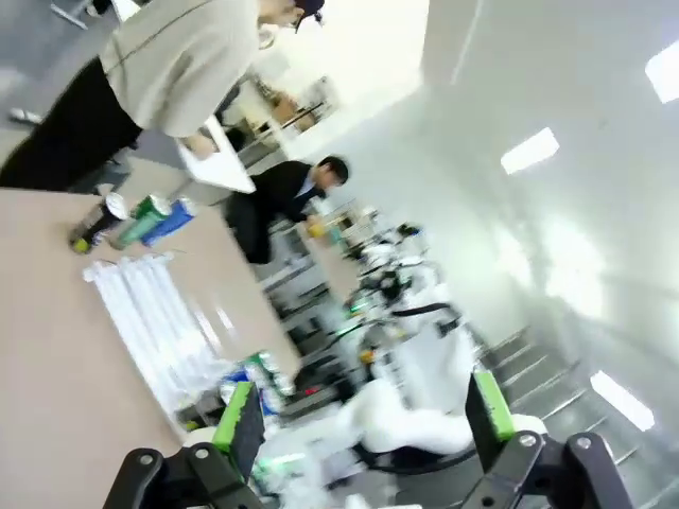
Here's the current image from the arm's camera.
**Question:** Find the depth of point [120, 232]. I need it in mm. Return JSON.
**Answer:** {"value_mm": 630}

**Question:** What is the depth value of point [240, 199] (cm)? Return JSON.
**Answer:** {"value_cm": 268.5}

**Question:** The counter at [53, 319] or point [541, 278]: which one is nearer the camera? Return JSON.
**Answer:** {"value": "counter at [53, 319]"}

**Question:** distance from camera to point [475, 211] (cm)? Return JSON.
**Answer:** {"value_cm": 498.3}

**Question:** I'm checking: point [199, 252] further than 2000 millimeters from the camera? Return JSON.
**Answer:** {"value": false}

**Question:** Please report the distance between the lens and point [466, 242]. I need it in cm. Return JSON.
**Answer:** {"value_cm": 517.5}

